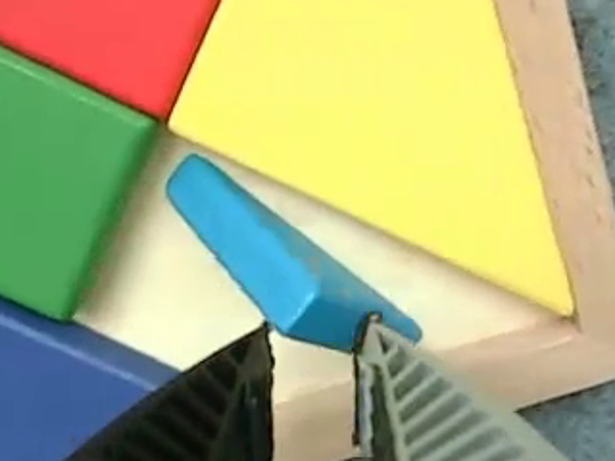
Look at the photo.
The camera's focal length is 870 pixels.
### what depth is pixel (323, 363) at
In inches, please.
About 5.7 in

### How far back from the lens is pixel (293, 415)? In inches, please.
About 5.7 in

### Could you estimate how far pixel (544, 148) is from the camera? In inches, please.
About 4.9 in

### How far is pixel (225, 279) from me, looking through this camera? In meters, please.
About 0.139 m

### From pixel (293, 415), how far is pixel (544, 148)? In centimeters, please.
About 6.0 cm

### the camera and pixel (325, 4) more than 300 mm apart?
No

